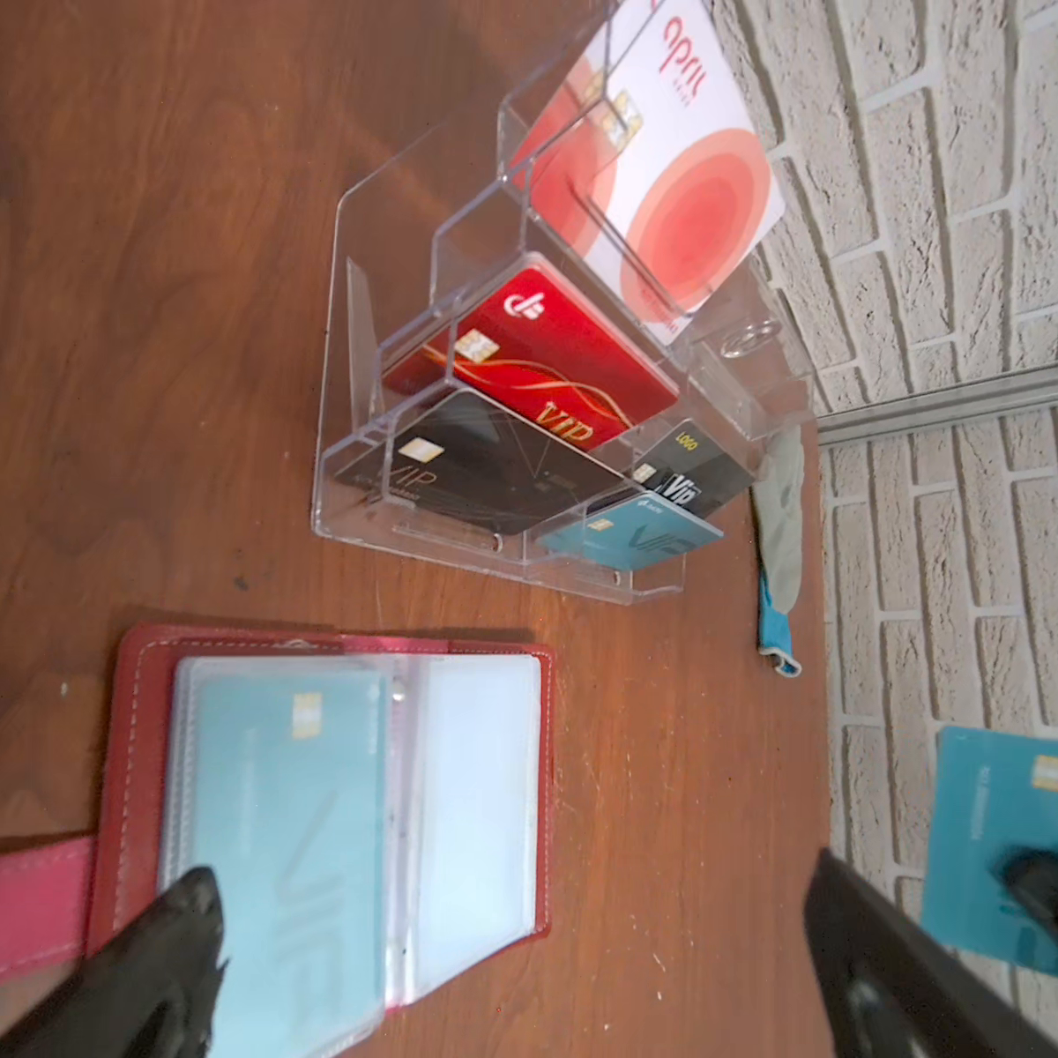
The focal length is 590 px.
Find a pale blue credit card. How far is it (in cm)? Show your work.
Pixel: (277, 743)
Opposite edges: (164, 856), (381, 859)
Apparent size = √((381 − 164)² + (859 − 856)²) = 217 px
True size ≈ 5.8 cm
Distance = focal length × true size / apparent size = 590 × 5.8 / 217 = 15.8 cm
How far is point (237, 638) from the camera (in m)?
0.154
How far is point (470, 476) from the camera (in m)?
0.191
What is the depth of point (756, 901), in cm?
44.9
